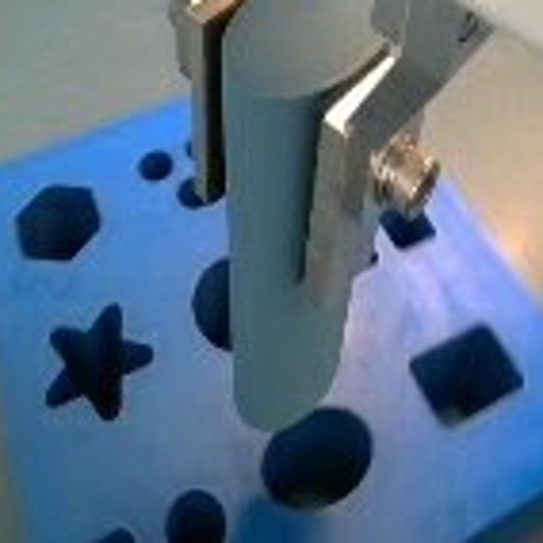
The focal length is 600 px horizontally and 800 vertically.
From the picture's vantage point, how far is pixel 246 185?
138 millimetres

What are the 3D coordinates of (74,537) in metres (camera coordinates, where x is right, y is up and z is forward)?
(-0.071, -0.072, 0.208)

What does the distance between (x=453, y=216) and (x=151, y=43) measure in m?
0.26

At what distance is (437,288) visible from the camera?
27.7cm

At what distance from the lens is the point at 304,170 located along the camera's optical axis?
13.4cm

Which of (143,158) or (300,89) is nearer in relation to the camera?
(300,89)

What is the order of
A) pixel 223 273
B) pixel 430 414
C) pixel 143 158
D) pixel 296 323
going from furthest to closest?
pixel 143 158 → pixel 223 273 → pixel 430 414 → pixel 296 323

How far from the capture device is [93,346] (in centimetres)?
26.2

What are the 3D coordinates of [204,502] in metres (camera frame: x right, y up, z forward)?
(-0.026, -0.067, 0.224)

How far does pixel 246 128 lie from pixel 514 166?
31.8 centimetres

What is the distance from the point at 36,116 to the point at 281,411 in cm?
29.6

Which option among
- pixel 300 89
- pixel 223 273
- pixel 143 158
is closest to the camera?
pixel 300 89

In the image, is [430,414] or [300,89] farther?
[430,414]

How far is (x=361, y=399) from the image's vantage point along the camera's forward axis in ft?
0.80

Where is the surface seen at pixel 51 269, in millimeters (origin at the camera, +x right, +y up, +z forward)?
(-102, 1, 274)

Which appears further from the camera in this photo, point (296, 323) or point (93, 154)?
point (93, 154)

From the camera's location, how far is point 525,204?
38.2 centimetres

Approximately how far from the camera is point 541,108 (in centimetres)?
43.3

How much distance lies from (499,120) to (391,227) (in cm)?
15.8

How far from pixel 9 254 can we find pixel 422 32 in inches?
9.06

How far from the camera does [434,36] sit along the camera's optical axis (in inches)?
4.03

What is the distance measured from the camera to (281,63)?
0.13 m

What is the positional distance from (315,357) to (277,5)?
0.08m
